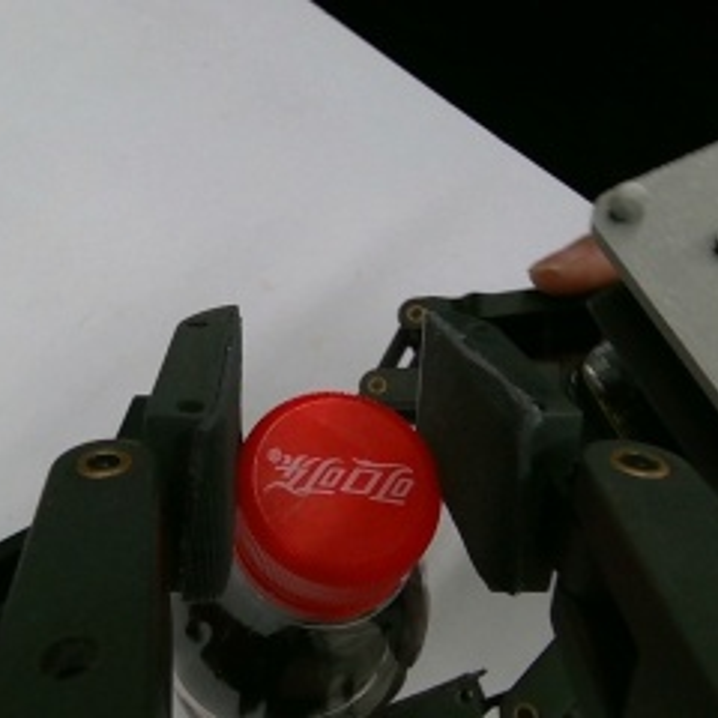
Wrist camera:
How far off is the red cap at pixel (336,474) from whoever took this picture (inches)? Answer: Approximately 3.8 inches.
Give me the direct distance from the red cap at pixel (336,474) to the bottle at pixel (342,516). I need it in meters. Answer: 0.006 meters or so.
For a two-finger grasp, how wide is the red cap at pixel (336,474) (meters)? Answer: Maybe 0.030 meters.
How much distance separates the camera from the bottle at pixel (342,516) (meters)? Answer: It's 0.094 meters away.
